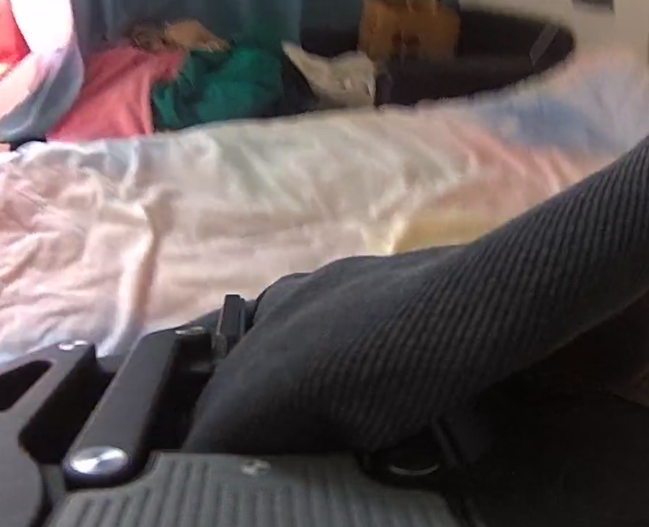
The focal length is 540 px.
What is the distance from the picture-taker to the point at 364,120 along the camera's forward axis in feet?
2.629

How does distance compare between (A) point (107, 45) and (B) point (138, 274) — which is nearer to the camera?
(B) point (138, 274)

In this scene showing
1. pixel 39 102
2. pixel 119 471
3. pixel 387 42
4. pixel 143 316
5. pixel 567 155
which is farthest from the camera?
pixel 387 42

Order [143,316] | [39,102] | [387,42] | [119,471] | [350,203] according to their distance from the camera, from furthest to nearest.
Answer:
[387,42]
[39,102]
[350,203]
[143,316]
[119,471]

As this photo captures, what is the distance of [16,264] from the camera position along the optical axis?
42.9 cm

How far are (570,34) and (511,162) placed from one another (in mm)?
1182

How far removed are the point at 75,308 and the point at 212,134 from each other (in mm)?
379

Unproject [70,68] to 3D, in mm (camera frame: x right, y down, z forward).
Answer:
(-664, -502, 1232)

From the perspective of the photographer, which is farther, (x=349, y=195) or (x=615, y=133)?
(x=615, y=133)

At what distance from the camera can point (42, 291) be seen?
1.319 ft

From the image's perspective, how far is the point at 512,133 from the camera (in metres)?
0.801

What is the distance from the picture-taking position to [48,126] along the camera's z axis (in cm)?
123.6

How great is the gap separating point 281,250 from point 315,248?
0.106ft

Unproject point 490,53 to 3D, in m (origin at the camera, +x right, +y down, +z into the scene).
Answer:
(0.599, -0.710, 1.717)

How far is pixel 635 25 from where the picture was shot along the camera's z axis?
1.291 meters

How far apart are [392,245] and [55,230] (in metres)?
0.329

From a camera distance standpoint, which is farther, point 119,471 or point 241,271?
point 241,271

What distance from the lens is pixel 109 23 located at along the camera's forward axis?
51.39 inches

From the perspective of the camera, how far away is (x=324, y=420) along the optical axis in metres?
0.063

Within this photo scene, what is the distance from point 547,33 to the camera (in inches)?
60.64

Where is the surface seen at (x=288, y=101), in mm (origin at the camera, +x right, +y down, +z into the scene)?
(-86, -400, 1290)

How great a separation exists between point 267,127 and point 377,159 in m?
0.169

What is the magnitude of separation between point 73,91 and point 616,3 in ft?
5.252
